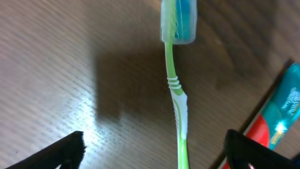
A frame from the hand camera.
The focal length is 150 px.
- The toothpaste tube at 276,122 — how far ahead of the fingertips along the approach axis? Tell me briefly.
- 2.4 centimeters from the fingertips.
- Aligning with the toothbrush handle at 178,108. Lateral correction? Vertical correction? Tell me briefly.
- 2.2 centimeters to the right and 0.4 centimeters up, then it's aligned.
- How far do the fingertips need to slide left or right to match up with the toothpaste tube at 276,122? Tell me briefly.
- It's 10.1 centimeters to the right.
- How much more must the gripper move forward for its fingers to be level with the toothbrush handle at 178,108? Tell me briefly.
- Roughly 2.8 centimeters.
